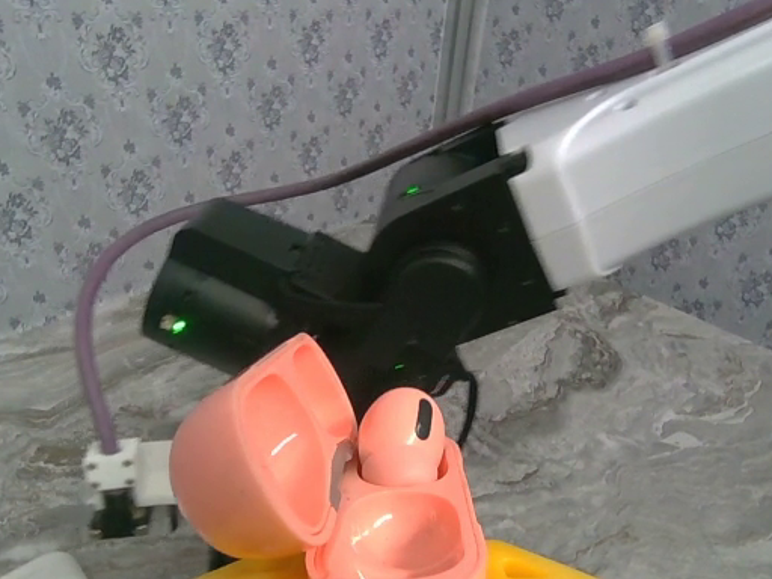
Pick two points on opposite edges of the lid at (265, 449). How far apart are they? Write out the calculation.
True size ≈ 2.1 cm
Endpoints: (222, 387), (326, 537)
Size in the image = √((326 − 222)² + (537 − 387)²) = 183 px
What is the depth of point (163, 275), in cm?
24.0
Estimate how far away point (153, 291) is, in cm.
24.1
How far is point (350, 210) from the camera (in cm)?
84.7
